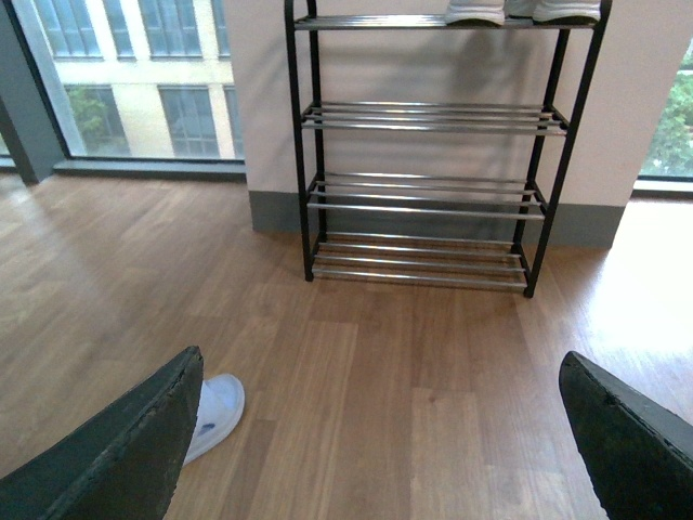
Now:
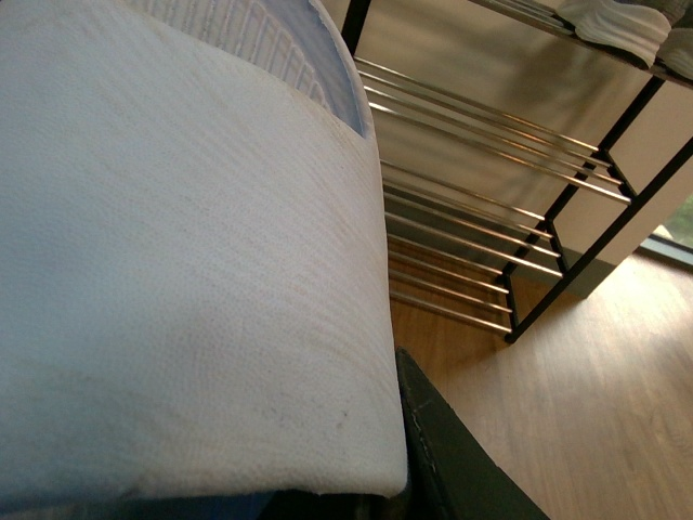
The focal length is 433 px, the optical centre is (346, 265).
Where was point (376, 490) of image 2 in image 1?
on the gripper
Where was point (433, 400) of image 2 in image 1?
on the gripper
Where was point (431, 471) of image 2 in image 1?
on the gripper
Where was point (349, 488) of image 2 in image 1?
on the gripper
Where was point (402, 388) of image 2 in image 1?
on the gripper
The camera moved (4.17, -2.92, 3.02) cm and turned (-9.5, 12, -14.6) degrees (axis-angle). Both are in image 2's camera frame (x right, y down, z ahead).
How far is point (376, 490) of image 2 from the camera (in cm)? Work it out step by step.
In image 1: it moves with the camera, so can't triangulate
Depth by eye: about 6.0 cm
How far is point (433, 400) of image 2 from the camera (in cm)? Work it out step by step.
In image 1: it moves with the camera, so can't triangulate
Depth by eye: about 7.4 cm
